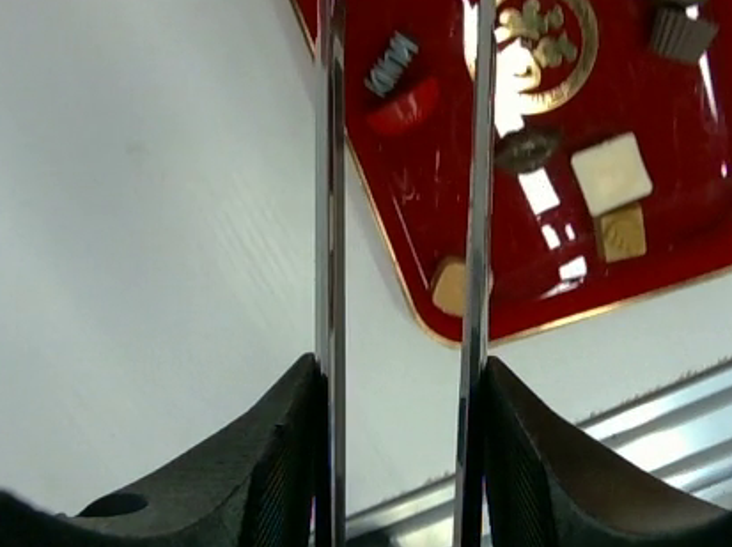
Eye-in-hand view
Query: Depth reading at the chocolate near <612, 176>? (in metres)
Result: 0.284 meters from the camera.
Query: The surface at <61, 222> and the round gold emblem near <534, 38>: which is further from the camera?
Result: The surface at <61, 222> is further.
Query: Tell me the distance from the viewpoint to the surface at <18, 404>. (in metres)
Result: The surface at <18, 404> sits about 0.369 meters away.
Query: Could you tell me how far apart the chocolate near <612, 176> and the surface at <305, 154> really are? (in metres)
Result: About 0.132 meters, straight-line.
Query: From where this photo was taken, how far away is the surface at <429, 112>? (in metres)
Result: I'd estimate 0.298 meters.
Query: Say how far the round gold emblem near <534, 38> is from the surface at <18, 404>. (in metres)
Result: Around 0.310 meters.
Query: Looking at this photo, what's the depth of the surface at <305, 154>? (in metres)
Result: That's 0.312 meters.
